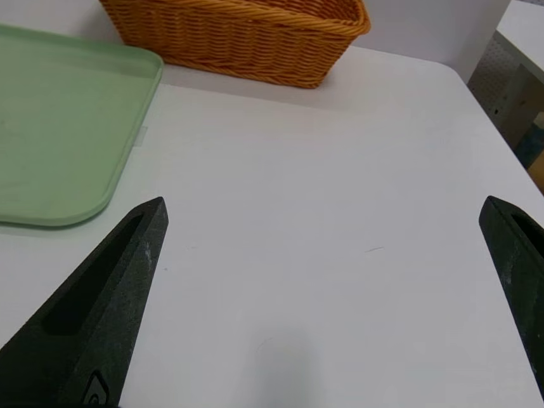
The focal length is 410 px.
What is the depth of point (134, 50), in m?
0.44
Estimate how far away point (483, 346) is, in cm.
27.1
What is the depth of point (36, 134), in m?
0.33
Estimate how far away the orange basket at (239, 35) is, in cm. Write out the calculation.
Real span ≈ 24.3 cm
Edges: (124, 42), (351, 42)
Apparent span = 351 − 124 = 227 px
Distance = focal length × real span / apparent span = 410 × 24.3 / 227 = 43.9 cm
